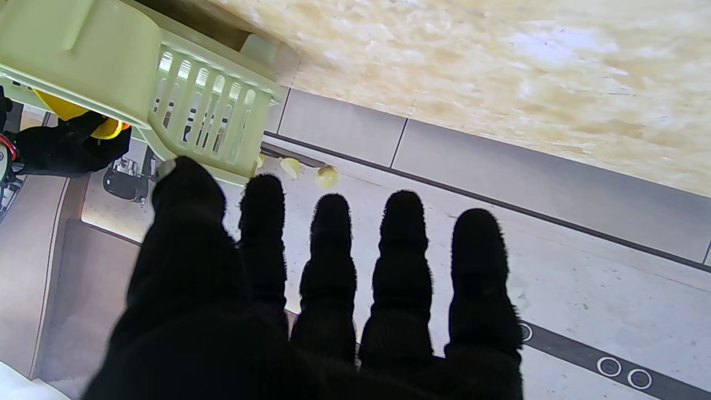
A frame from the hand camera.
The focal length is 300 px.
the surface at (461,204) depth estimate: 53 cm
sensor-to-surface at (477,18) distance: 22 cm
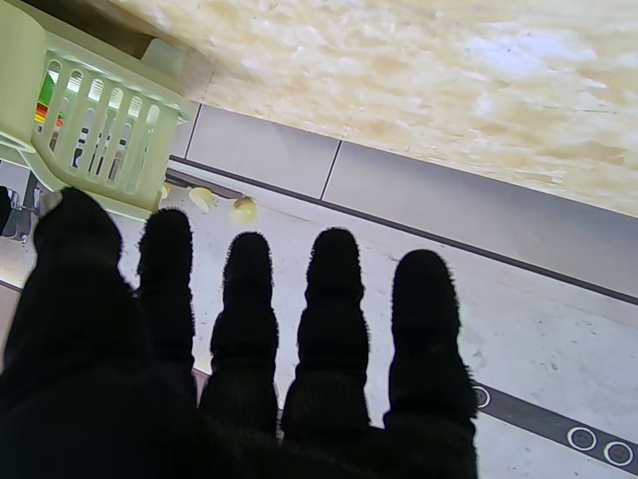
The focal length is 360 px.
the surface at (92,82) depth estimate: 33 cm
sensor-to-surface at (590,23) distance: 21 cm
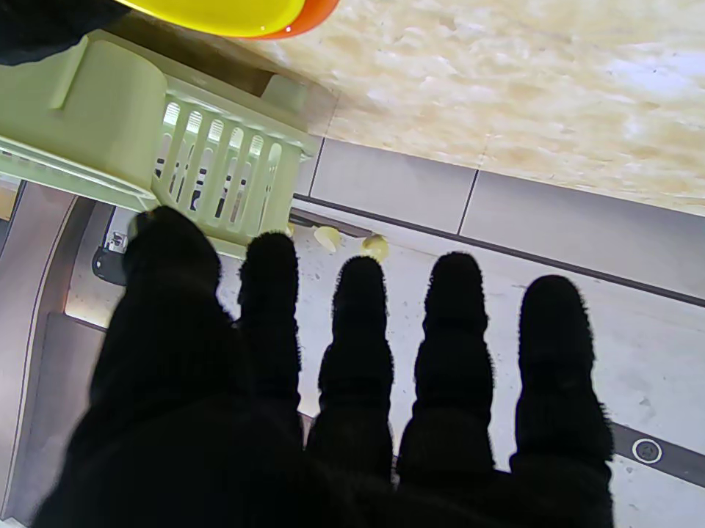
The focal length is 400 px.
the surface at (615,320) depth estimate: 49 cm
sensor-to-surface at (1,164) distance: 37 cm
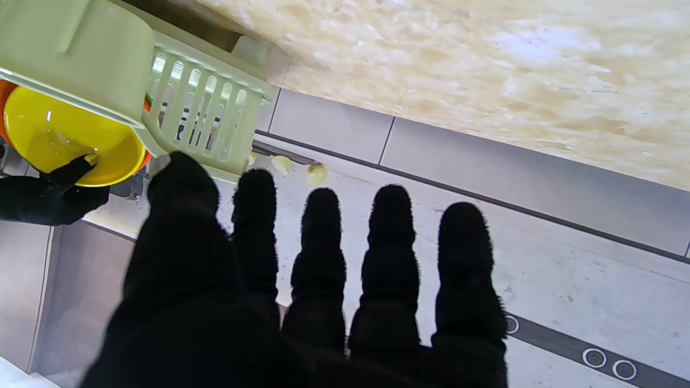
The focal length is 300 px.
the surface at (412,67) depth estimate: 33 cm
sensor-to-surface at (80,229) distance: 70 cm
